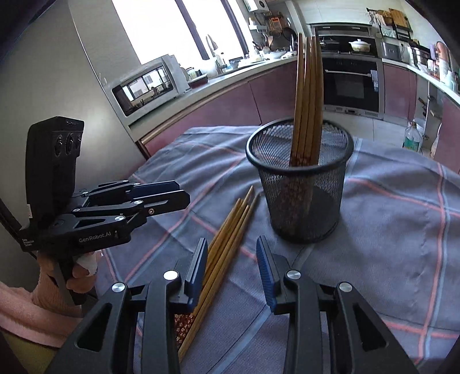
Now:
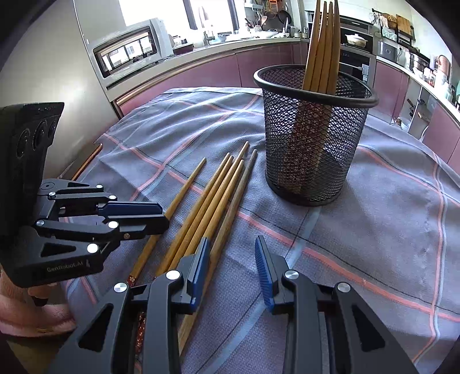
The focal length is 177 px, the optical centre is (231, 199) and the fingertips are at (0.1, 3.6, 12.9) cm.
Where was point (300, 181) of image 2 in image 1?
[293, 225]
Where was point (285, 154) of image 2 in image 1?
[281, 202]
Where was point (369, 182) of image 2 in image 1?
[363, 214]
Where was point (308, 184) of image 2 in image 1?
[299, 228]
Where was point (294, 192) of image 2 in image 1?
[290, 233]
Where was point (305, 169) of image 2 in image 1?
[297, 216]
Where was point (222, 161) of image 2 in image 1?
[234, 205]
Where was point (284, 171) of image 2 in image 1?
[282, 216]
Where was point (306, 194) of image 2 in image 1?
[300, 234]
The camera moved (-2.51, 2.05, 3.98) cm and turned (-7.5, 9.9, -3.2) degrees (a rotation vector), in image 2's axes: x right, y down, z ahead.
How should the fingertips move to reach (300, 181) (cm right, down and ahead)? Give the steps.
Same point in image 1: (293, 225)
Lens distortion: small
Corrected for the turn = (293, 225) rotated by (7.5, -9.9, 3.2) degrees = (259, 203)
Disparity in x = 259 - 300 = -41 px
Pixels from centre = 259 - 231 = 28 px
Depth = (focal length · move right - pixels from centre · move ahead) / disparity = (177 · (-2.51) - 28 · 3.98) / (-41) = (-444.27 - 111.44) / (-41) = -555.71 / (-41) = 13.6 cm
Right of the camera ≈ 5.6 cm
Down from the camera ≈ -1.4 cm
From the fingertips = (right, down, depth) - fingertips = (5.6, -1.4, 13.6) - (0.1, 3.6, 12.9) = (5.5, -5.0, 0.7) cm
Between the fingers? no
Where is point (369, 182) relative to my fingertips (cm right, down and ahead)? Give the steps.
Same point in image 1: (363, 214)
Lens distortion: too large to triangulate
Depth by eye ≈ 14.4 cm
Right of the camera ≈ 14.5 cm
Down from the camera ≈ -1.8 cm
From the fingertips = (right, down, depth) - fingertips = (14.5, -1.8, 14.4) - (0.1, 3.6, 12.9) = (14.4, -5.4, 1.5) cm
Between the fingers? no
